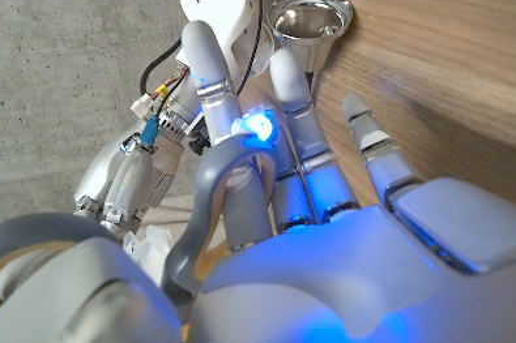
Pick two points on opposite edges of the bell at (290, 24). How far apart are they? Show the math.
True span ≈ 7.0 cm
Edge pixels: (267, 12), (331, 46)
Span in the image = √((331 − 267)² + (46 − 12)²) = 72 px
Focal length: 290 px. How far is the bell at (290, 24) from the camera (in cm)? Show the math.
Distance = focal length × true span / span in the image = 290 × 7.0 / 72 = 28.2 cm
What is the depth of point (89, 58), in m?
0.805
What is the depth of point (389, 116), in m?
0.238
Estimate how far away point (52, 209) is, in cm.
95.4
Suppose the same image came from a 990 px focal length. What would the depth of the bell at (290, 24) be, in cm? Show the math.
Distance = focal length × true span / span in the image = 990 × 7.0 / 72 = 96.2 cm
